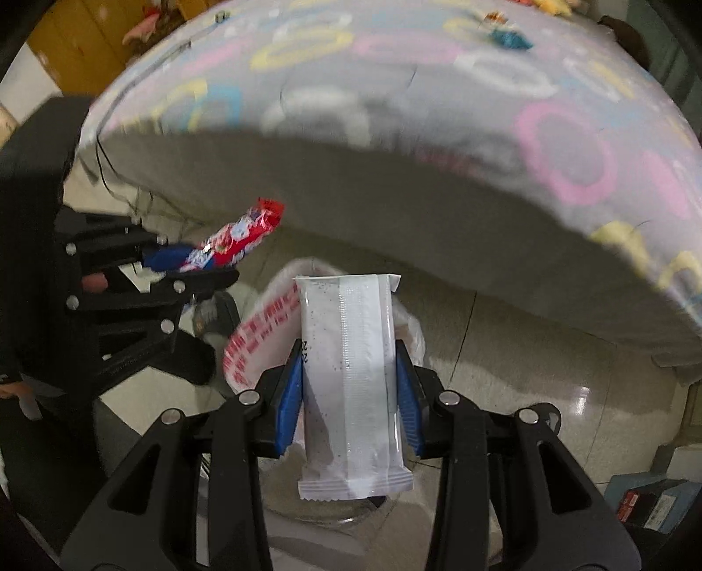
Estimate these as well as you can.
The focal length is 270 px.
Question: How far into the scene is the red wrapper at pixel (238,241), counting from the camera? Reply in plain English.
Answer: The camera is 6.0 inches from the red wrapper at pixel (238,241).

Question: Estimate the real-world distance between the point at (254,160) and the point at (216,311). Reply in plain English.
Answer: Just about 16.1 inches.

Question: As seen in the photo, which lies farther from the camera: the dark slipper at pixel (210,320) or the point at (210,116)? Reply in plain English.
Answer: The dark slipper at pixel (210,320) lies farther out.

Question: Locate the white speckled wrapper with one point.
Answer: (352,387)

Question: I want to know how far the point at (445,117) is from the camera. Reply in plain English.
Answer: The depth is 6.1 inches.

